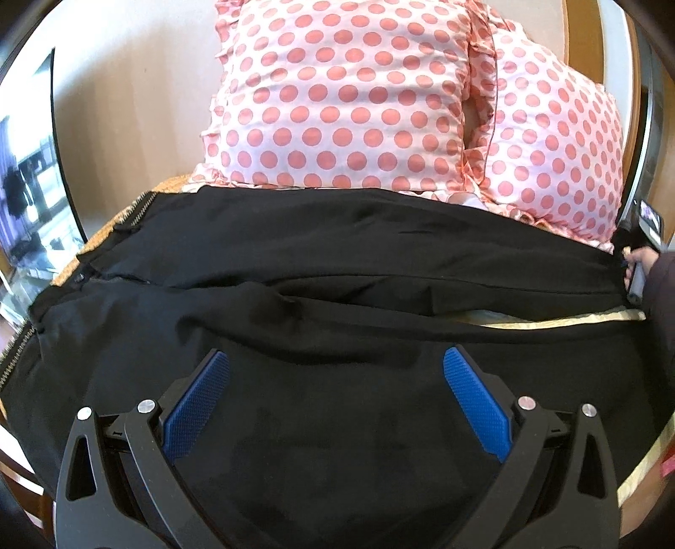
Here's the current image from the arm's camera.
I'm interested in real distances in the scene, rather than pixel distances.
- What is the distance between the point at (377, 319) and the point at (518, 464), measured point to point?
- About 15.1 cm
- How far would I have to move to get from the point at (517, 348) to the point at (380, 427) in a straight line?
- About 13.2 cm
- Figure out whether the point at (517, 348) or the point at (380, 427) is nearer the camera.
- The point at (380, 427)
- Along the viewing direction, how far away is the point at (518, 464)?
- About 3.9 cm
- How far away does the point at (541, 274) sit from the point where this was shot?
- About 24.3 cm
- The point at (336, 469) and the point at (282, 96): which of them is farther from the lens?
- The point at (282, 96)
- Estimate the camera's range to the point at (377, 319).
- About 18.9 cm
